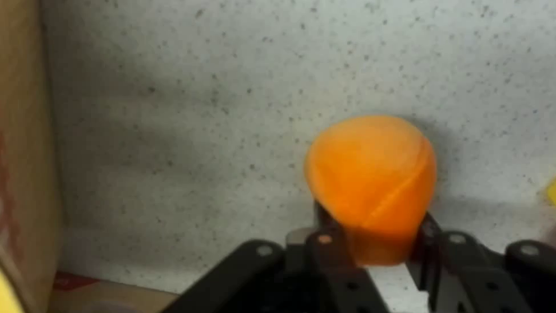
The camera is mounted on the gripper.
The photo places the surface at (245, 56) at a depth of 0.158 m.
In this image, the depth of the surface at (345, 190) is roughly 0.141 m.
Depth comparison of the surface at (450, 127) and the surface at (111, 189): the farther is the surface at (111, 189).
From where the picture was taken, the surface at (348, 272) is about 0.101 m away.
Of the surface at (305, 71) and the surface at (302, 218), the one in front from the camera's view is the surface at (305, 71).
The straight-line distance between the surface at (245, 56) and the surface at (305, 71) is 0.023 m.
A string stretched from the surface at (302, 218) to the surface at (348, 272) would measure 0.093 m.
